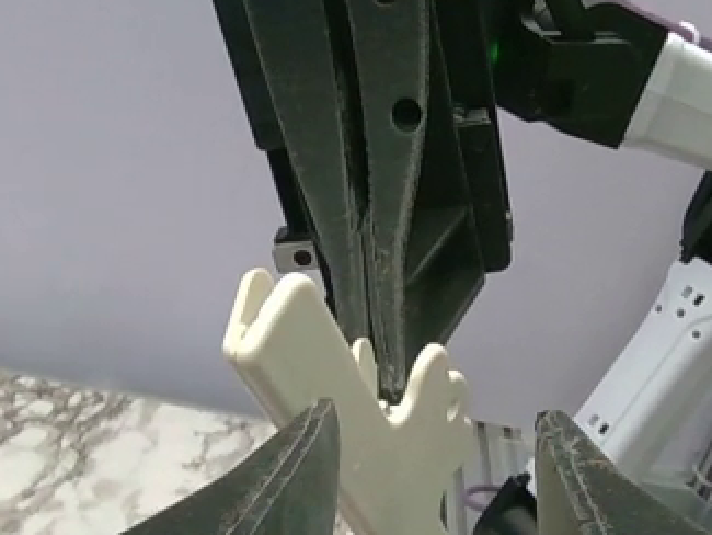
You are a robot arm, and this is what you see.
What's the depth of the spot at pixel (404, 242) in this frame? 22.3 centimeters
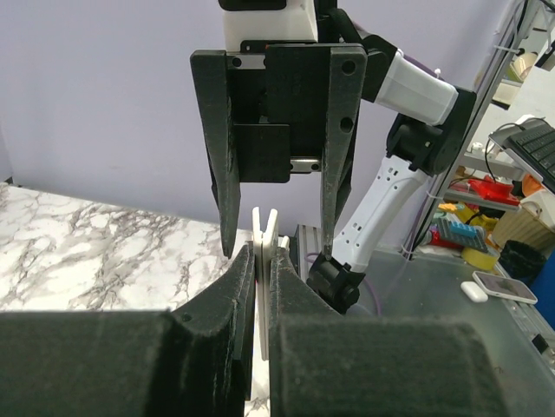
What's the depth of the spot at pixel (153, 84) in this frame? 73.8 centimeters
